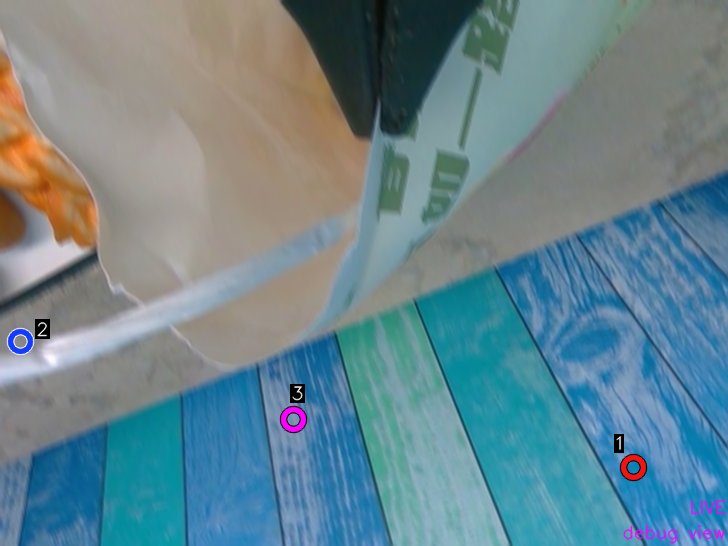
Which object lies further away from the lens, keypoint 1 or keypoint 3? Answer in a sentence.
I think keypoint 3.
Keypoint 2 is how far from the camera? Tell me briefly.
0.456 metres from the camera.
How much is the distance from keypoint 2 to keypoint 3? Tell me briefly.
Best guess: 0.256 metres.
